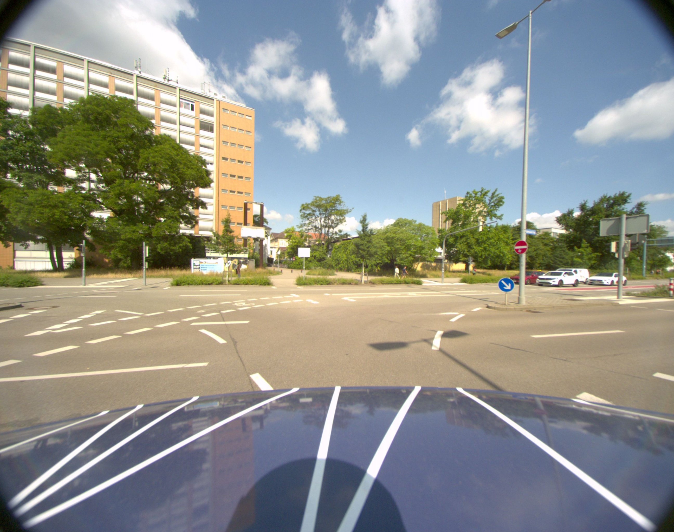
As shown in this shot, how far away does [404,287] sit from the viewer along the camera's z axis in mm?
19945

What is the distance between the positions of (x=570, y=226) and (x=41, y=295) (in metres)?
85.3

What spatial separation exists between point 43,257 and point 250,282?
35487mm

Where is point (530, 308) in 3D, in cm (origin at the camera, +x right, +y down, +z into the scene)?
(756, 156, 930)

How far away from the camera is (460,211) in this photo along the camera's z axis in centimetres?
3765

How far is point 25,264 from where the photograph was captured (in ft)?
104

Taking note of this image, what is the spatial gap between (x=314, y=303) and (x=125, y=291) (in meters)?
14.1

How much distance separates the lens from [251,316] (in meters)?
8.28

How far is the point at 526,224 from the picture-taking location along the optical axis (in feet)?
158

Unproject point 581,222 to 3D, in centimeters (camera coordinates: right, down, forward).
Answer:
(5777, -1096, 5635)

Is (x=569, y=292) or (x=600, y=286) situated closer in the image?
(x=569, y=292)

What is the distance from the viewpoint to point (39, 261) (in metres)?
32.3

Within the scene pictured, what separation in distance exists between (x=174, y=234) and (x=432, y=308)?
30.8 meters

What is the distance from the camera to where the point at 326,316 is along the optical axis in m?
8.17

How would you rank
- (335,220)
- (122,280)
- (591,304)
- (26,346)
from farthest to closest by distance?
1. (335,220)
2. (122,280)
3. (591,304)
4. (26,346)

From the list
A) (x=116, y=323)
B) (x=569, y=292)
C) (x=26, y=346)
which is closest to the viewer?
(x=26, y=346)

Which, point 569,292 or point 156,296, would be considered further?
point 569,292

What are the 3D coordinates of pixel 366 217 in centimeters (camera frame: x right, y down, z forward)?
(265, -487, 2237)

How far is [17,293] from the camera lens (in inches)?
559

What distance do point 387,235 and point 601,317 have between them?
24233mm

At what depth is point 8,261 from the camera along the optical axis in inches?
1219

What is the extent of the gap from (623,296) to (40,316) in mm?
28363

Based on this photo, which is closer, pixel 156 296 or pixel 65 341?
pixel 65 341
